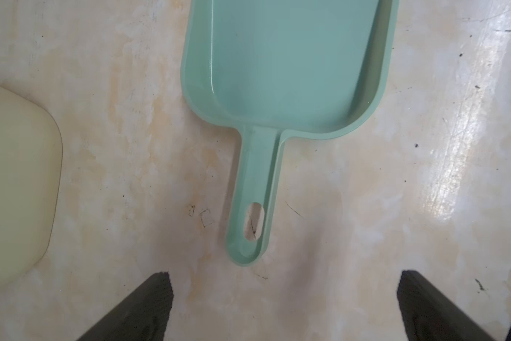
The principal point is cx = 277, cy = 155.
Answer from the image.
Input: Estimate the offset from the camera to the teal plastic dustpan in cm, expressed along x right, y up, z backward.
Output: (0.6, 7.5, -18.4)
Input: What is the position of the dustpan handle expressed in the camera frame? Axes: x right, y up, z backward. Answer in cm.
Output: (-1.3, 0.3, -16.5)
